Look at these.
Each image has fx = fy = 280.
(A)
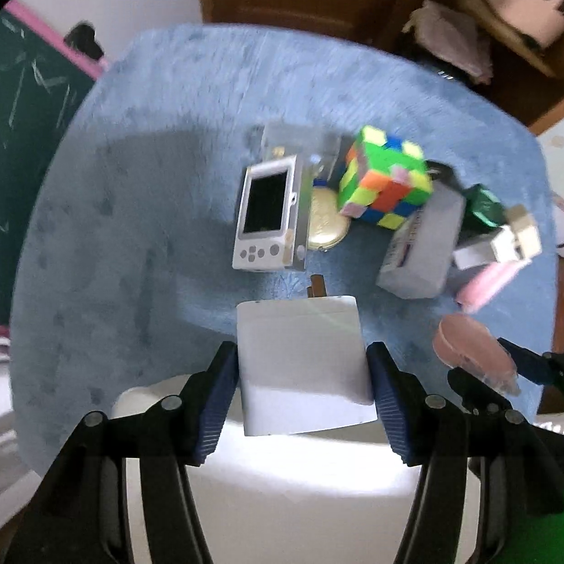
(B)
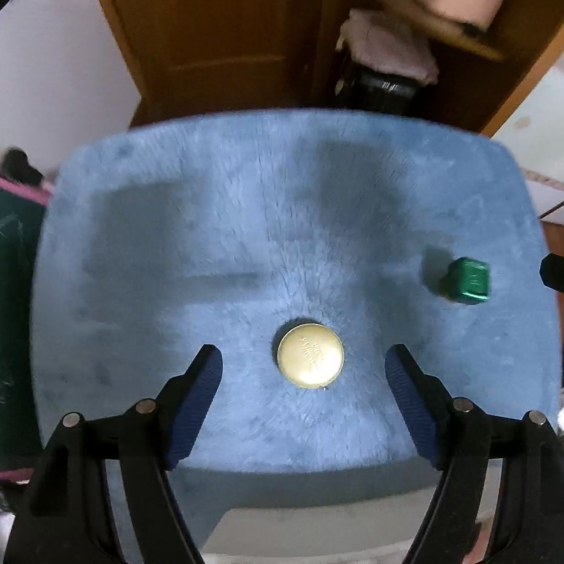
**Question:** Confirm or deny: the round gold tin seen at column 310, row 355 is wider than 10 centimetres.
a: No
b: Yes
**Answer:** a

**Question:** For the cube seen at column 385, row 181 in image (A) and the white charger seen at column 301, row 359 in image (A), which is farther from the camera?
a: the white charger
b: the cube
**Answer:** b

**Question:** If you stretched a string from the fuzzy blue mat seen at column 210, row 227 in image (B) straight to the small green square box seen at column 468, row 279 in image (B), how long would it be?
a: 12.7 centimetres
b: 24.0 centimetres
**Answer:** b

